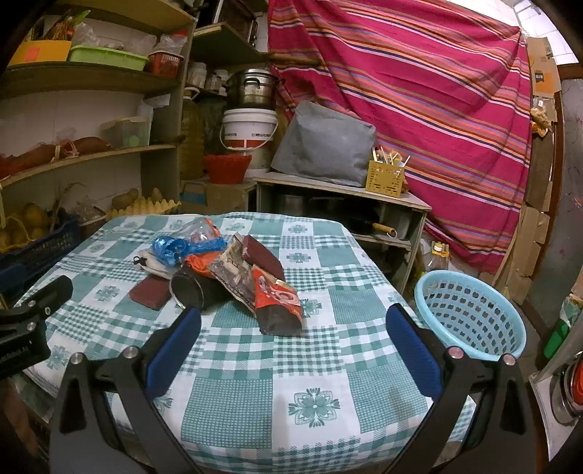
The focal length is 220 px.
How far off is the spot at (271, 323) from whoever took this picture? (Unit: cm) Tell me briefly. Maybe 23.6cm.
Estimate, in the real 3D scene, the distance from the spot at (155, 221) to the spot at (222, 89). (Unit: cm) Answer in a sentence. The distance is about 100.7cm.
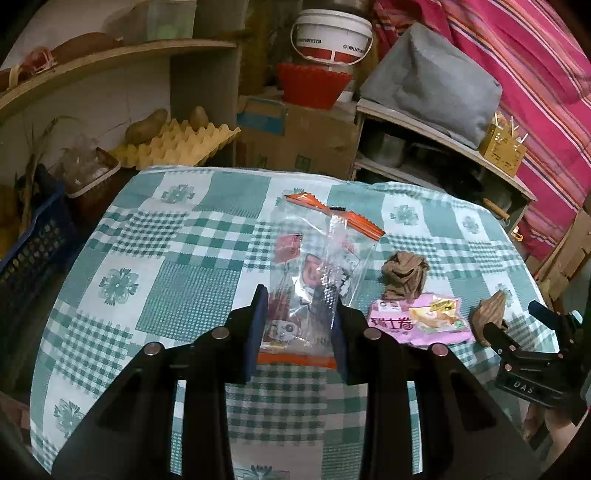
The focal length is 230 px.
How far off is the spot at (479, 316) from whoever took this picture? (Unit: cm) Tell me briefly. Maybe 16.7cm.
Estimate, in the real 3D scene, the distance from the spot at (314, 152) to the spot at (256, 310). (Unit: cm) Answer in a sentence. The distance is about 56.5cm.
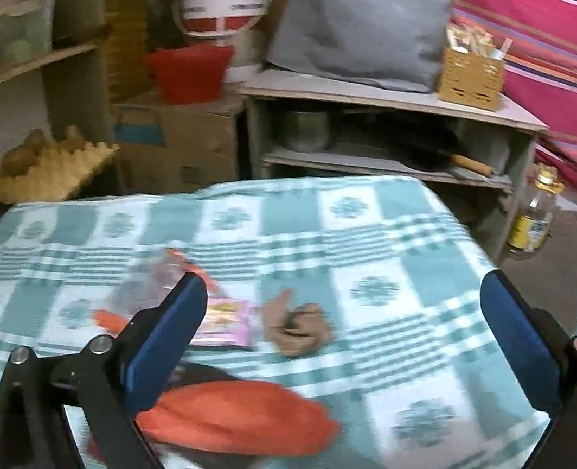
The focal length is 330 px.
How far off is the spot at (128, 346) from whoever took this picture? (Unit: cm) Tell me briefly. Maybe 7.6cm.
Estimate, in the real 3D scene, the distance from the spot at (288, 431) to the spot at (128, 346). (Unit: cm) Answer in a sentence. The distance is about 14.2cm.
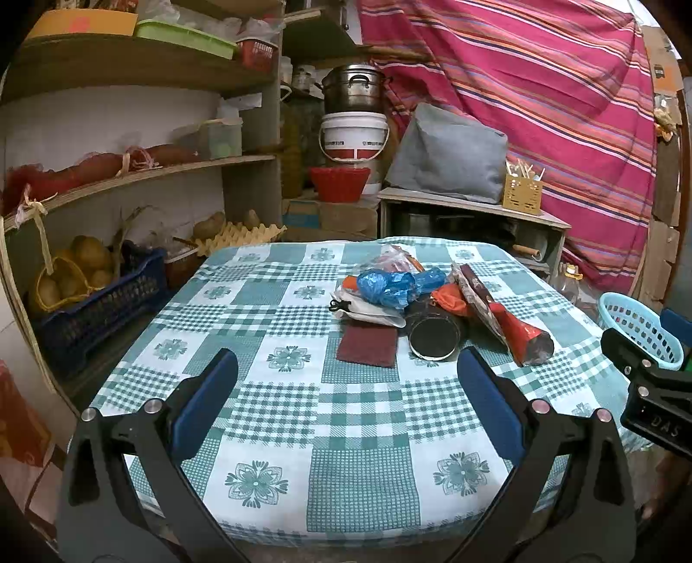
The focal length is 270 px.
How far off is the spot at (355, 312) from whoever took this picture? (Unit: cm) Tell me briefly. Maybe 30.9cm.
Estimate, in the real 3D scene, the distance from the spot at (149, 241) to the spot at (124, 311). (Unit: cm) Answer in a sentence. The distance is about 25.1cm.
